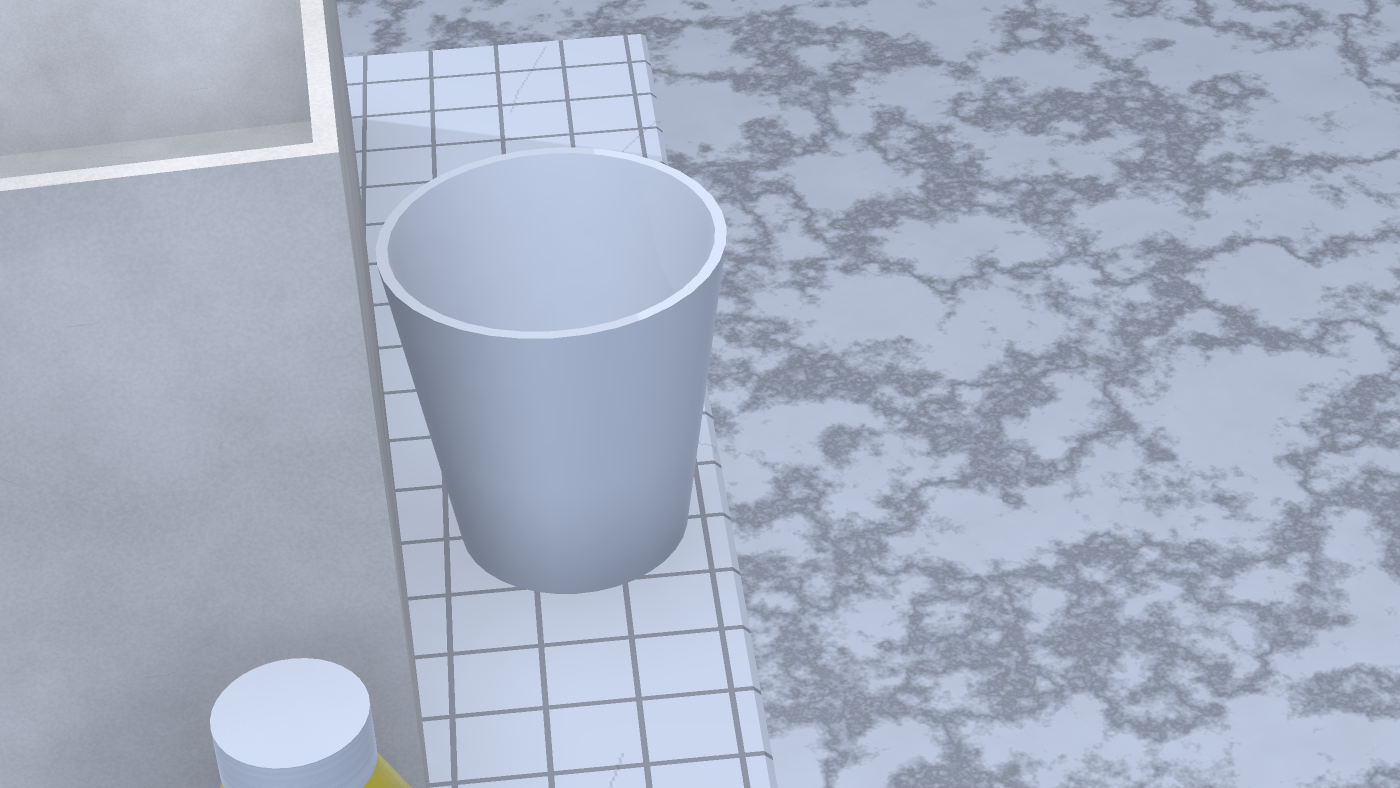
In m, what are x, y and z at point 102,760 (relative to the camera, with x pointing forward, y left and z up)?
(0.521, 0.122, -0.075)

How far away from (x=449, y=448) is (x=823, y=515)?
1375mm

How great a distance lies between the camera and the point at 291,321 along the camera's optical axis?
46.7 cm

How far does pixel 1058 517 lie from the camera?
6.619 ft

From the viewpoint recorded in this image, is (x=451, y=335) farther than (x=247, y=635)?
Yes

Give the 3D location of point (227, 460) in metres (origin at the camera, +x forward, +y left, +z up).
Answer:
(0.483, 0.089, -0.013)

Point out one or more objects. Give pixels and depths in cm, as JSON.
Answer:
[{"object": "cup", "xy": [562, 407], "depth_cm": 63.8}]

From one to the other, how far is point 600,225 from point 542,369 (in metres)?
0.082

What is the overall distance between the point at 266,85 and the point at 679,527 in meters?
0.273

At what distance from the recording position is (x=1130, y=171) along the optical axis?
2.430m

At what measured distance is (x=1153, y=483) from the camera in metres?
2.048

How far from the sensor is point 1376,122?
2487mm

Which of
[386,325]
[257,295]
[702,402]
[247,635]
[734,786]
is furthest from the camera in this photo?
[386,325]

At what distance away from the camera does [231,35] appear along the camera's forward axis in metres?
0.867

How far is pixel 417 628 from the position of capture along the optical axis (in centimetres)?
67.9

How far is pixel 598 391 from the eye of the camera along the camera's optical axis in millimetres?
637

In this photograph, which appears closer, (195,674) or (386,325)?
(195,674)

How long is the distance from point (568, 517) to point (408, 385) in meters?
0.119
